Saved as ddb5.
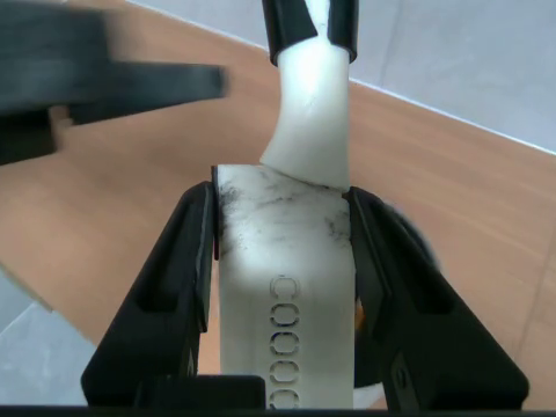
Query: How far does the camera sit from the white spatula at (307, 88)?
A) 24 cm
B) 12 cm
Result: B)
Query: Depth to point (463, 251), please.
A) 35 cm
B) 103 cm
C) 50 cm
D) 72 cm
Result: C)
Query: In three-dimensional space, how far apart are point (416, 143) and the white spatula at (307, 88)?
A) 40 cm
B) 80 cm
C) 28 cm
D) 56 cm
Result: D)
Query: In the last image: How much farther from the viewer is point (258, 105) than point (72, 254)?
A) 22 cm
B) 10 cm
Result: A)
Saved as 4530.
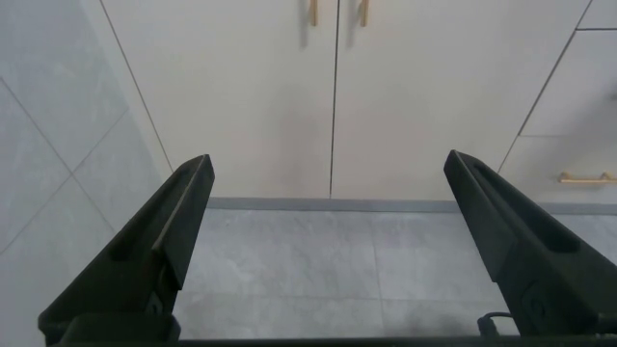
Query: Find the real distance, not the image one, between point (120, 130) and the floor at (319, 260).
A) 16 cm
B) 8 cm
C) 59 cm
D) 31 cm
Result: C)
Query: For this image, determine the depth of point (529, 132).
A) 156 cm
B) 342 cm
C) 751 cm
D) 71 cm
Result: D)
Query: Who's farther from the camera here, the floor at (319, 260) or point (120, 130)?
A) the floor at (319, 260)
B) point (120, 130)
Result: A)
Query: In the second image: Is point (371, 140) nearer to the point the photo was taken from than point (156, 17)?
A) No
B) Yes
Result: A)
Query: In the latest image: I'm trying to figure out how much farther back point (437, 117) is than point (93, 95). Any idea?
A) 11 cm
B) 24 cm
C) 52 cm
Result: A)
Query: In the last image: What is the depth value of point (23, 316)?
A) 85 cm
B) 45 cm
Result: B)
